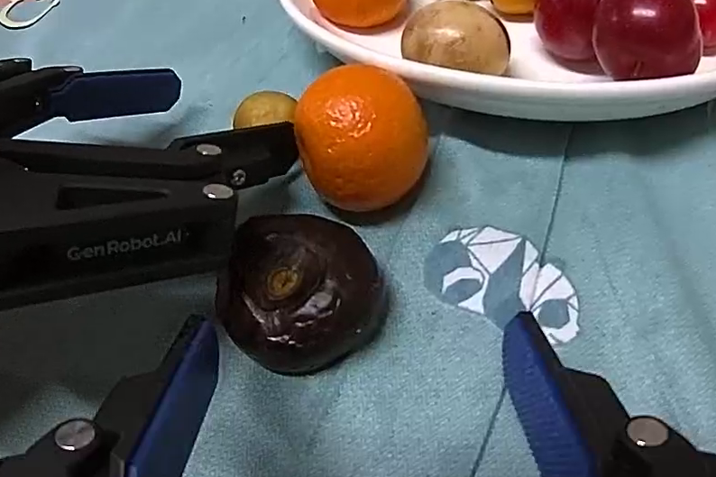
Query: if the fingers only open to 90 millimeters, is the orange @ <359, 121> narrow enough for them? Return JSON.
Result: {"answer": true}
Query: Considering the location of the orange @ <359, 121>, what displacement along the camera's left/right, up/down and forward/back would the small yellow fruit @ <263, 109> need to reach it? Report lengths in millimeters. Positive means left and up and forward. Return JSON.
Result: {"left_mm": -35, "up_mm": -9, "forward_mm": -40}
